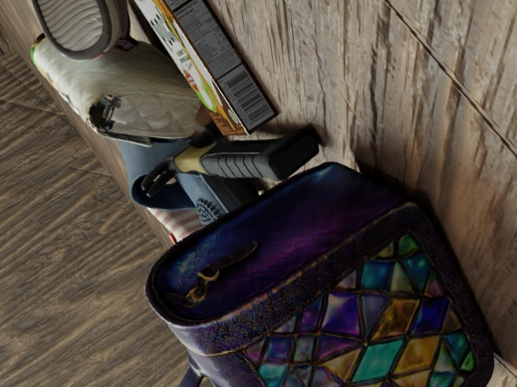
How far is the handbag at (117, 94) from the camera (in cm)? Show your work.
Edge pixels: (31, 48), (201, 127)
Real size ≈ 20.5 cm
Size in pixels = √((201 - 31)² + (127 - 48)²) = 187 px
Focal length ≈ 910 px
Distance = focal length · real size / size in pixels = 910 · 20.5 / 187 = 99.8 cm
